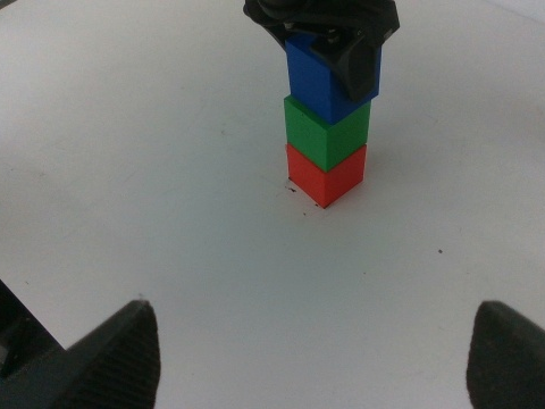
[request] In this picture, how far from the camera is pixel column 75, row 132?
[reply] 54.3 centimetres
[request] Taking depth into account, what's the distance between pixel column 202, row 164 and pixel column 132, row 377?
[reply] 41.3 centimetres
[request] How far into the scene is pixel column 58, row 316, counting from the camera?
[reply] 43.0 centimetres
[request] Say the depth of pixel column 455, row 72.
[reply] 55.3 centimetres
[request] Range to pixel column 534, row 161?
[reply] 47.9 centimetres
